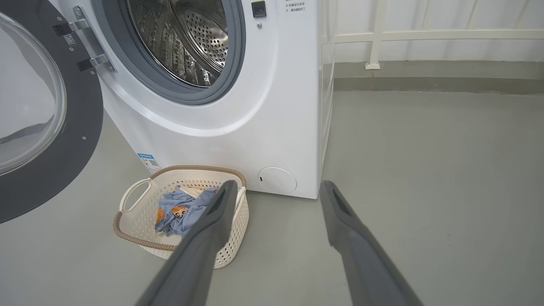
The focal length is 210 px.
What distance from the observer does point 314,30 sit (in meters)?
0.31

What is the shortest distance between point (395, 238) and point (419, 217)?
92mm

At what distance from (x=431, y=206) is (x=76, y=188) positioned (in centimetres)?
118.4

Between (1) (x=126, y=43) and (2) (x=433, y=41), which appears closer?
(1) (x=126, y=43)

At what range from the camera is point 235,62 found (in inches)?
15.43

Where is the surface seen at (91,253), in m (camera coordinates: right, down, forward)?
(-0.494, 0.283, 0.559)

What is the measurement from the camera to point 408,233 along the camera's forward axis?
47.7 cm

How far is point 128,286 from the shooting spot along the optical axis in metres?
0.47

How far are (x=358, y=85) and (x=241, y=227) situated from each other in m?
0.91

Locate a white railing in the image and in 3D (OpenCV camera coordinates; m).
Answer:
(424, 35), at (0.670, -0.500, 0.897)

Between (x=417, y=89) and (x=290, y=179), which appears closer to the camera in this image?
(x=290, y=179)

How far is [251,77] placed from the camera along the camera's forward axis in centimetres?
40.4

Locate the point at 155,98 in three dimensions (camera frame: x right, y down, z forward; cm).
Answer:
(-28.2, -12.8, 51.4)

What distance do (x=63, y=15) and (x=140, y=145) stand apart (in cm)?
35.3

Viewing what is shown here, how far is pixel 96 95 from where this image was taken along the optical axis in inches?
18.31

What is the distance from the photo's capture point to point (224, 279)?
45.9 centimetres

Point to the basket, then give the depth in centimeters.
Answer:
(127, 235), 42.8 centimeters

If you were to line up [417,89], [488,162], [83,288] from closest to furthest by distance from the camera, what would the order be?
[83,288] < [488,162] < [417,89]

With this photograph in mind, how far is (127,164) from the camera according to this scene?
0.86 meters
